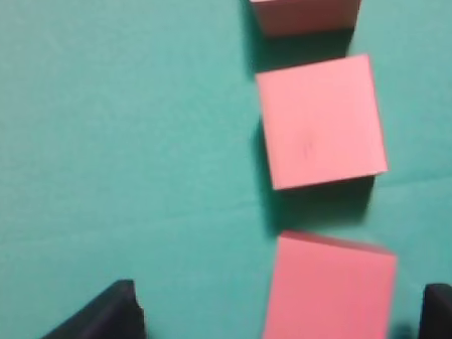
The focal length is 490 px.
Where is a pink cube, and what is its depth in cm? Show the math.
Location: (328, 310)
Edges: (271, 294), (389, 312)
Size in the image = √((389 − 271)² + (312 − 294)²) = 119 px
Actual size ≈ 3.0 cm
Depth = focal length × actual size ÷ size in the image = 490 × 3.0 ÷ 119 = 12.4 cm
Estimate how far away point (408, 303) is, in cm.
15.1
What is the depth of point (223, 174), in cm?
15.6
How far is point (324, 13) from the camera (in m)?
0.141
